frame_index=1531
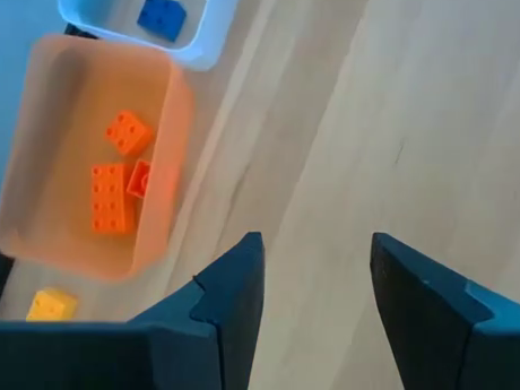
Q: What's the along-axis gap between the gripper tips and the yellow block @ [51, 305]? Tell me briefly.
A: Something like 0.194 m.
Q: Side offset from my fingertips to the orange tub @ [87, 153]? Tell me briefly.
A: 0.207 m left to line up with the orange tub @ [87, 153].
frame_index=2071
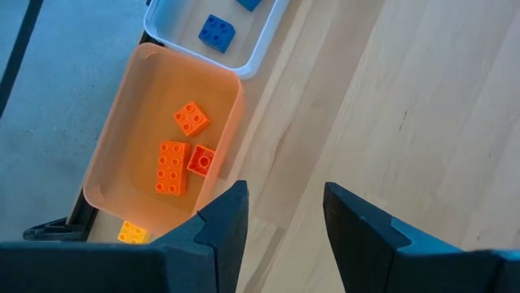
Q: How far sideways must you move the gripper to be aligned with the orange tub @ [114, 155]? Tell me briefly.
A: 0.188 m left, roughly.
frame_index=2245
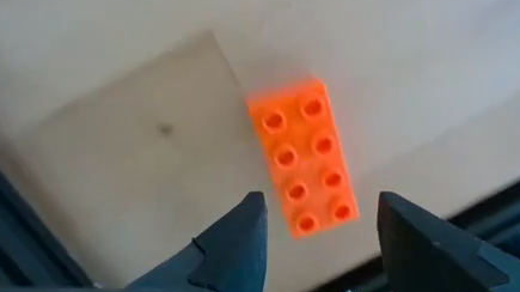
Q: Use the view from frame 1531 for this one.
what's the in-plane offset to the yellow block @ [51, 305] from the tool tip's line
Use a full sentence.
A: Move 0.234 m left and 0.169 m down to align with the yellow block @ [51, 305].
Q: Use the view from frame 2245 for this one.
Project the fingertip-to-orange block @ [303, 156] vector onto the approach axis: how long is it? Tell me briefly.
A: About 0.061 m along the axis.
